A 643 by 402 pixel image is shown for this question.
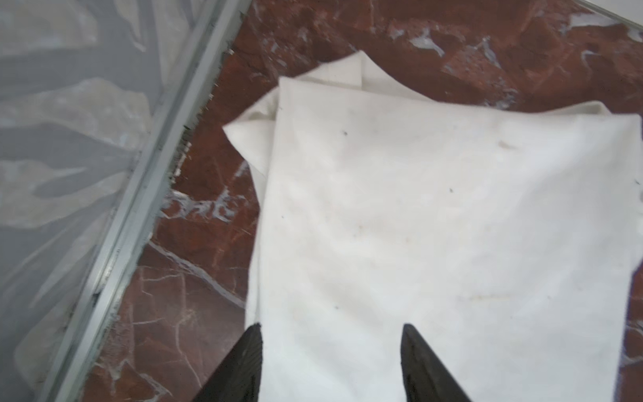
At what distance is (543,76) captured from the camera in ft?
0.573

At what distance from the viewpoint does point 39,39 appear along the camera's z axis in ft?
0.529

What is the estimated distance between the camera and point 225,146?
203mm

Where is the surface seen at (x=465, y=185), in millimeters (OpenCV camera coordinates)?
(93, -10, 169)

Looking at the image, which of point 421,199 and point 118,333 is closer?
point 421,199

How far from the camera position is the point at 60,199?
21.8 centimetres

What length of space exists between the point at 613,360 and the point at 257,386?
20.2 cm

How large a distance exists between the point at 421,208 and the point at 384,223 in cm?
2.6

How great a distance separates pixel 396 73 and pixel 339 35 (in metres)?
0.048

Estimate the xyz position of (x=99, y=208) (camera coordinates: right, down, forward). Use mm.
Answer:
(-204, 6, 253)

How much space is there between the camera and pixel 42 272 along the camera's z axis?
23.4 centimetres

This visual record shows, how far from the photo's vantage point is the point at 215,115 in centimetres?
20.2

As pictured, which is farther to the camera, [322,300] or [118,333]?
[118,333]

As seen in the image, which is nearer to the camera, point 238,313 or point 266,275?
point 266,275

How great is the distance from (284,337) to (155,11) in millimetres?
252

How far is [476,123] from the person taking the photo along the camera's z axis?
0.166 m

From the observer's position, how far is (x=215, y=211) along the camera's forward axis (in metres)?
0.206

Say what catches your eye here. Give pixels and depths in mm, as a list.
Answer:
- white t-shirt (425, 221): 171 mm
